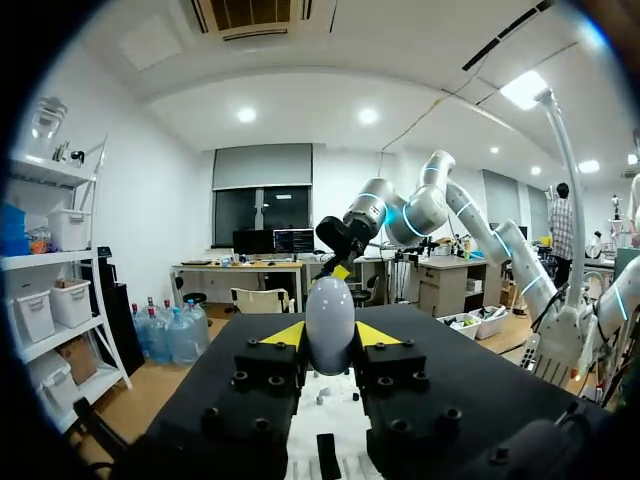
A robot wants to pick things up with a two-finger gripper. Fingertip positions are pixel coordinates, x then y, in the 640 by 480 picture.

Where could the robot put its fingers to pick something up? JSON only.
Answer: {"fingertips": [[306, 401], [341, 398]]}

